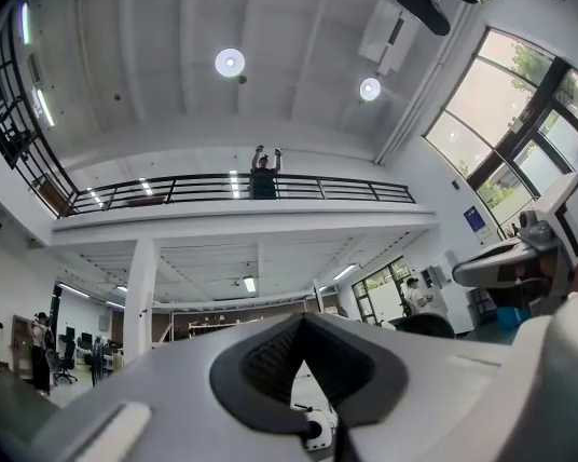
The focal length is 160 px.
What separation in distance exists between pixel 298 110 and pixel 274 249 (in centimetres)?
409.6

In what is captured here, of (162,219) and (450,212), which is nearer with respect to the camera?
(162,219)

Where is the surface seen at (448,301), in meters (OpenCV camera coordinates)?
(3.369, 1.521, 2.371)

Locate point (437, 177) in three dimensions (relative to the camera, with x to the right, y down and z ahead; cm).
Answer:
(363.2, -136.5, 299.5)

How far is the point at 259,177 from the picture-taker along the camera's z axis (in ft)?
9.458

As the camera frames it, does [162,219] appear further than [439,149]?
No

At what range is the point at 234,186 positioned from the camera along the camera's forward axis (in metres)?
2.943

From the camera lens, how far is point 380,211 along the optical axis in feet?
8.763

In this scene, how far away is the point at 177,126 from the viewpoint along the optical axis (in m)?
3.545

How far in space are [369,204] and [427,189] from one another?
7.521 feet

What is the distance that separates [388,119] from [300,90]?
300.3 cm

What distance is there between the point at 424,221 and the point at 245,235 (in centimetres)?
364.5

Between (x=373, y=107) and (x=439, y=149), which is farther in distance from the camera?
(x=373, y=107)

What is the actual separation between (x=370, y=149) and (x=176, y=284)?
22.678ft

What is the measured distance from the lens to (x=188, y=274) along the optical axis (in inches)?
135.96

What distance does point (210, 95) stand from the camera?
3.551 metres

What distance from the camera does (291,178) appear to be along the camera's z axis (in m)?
3.077

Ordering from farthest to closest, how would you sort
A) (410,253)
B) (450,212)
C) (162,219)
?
(410,253) > (450,212) > (162,219)

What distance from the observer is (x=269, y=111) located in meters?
4.189

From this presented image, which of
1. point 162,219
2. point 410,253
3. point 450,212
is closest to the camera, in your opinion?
point 162,219

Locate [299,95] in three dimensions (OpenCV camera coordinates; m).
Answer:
(0.214, -3.824, 3.825)

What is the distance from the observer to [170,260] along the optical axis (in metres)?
2.843

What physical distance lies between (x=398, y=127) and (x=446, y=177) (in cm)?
196.7
